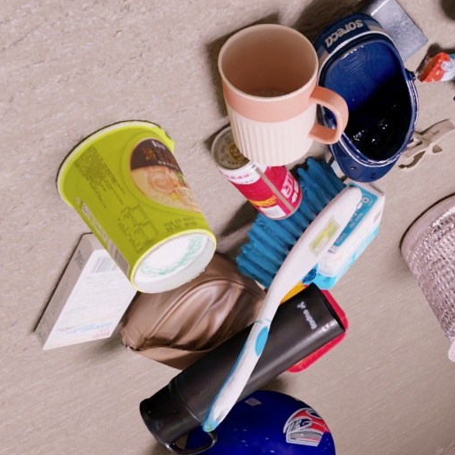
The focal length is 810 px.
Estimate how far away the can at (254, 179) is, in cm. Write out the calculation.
Endpoints: (217, 135), (294, 212)
Actual size ≈ 11.3 cm
Size in pixels = √((294 - 217)² + (212 - 135)²) = 109 px
Distance from the camera = focal length · actual size / size in pixels = 810 · 11.3 / 109 = 84.0 cm
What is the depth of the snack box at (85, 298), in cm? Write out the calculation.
Endpoints: (98, 239), (43, 349)
Actual size ≈ 12.9 cm
Size in pixels = √((98 - 43)² + (349 - 239)²) = 123 px
Distance from the camera = focal length · actual size / size in pixels = 810 · 12.9 / 123 = 85.0 cm
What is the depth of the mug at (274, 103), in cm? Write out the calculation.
Endpoints: (242, 29), (304, 156)
Actual size ≈ 12.7 cm
Size in pixels = √((304 - 242)² + (156 - 29)²) = 141 px
Distance from the camera = focal length · actual size / size in pixels = 810 · 12.7 / 141 = 73.0 cm
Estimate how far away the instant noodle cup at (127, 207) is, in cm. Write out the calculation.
Endpoints: (88, 135), (199, 274)
Actual size ≈ 15.7 cm
Size in pixels = √((199 - 88)² + (274 - 135)²) = 178 px
Distance from the camera = focal length · actual size / size in pixels = 810 · 15.7 / 178 = 71.4 cm
